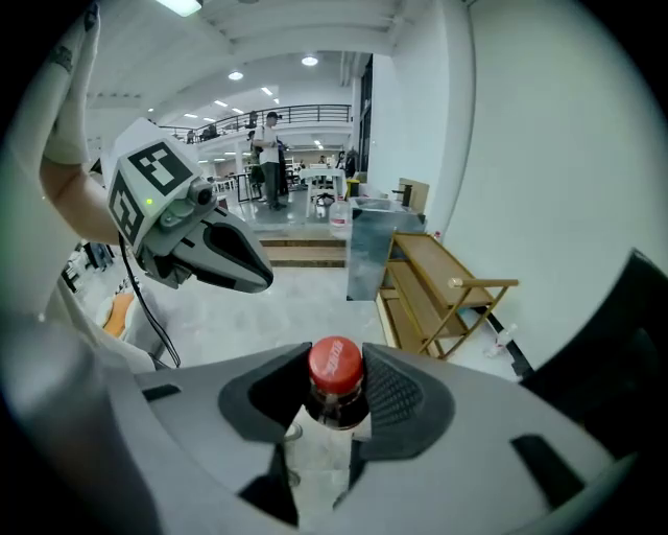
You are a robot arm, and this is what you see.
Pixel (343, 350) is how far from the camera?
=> 0.09 m
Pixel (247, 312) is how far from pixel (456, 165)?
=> 1.97 m
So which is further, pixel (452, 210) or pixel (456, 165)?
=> Pixel (452, 210)
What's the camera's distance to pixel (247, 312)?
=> 1.26 m
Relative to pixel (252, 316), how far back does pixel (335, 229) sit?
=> 0.87 m
